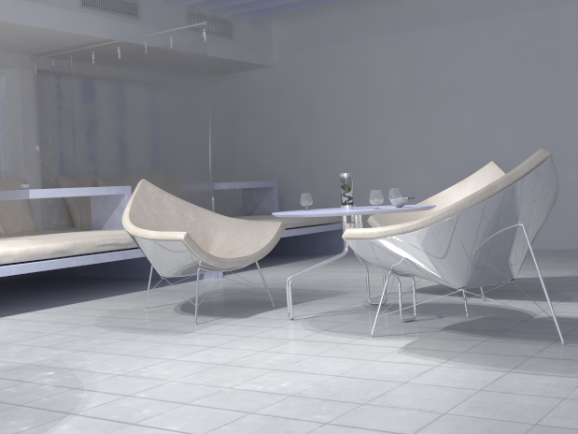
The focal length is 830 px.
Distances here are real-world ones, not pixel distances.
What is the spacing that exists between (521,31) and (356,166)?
6.80 ft

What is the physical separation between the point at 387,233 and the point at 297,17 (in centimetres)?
588

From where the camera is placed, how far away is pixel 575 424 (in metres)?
2.27

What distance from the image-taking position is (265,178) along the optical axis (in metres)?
9.14

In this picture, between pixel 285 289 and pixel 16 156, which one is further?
pixel 16 156

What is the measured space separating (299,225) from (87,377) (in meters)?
4.45

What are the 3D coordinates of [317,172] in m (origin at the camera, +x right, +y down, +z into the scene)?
(0.30, -0.47, 8.79)

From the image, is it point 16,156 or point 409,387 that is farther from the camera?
point 16,156

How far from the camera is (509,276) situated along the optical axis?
361 centimetres

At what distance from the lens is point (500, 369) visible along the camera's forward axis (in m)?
2.93

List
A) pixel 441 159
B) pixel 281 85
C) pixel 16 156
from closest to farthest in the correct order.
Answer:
pixel 16 156, pixel 441 159, pixel 281 85

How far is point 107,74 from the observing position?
6862 mm

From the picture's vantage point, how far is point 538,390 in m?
2.63

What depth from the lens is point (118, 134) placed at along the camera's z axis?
269 inches

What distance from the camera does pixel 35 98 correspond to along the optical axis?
740cm

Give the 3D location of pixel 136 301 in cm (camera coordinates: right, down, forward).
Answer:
(-96, 53, 519)

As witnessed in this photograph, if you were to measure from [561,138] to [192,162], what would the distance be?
3.33 m

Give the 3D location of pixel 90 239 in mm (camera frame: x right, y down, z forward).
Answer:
(-1274, 148, 5248)

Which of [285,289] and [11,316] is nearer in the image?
[11,316]

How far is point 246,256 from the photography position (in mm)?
4477

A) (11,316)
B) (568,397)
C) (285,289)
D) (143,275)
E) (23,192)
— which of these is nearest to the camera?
(568,397)

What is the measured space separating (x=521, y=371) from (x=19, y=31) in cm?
486

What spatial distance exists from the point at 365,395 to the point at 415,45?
6.00 metres
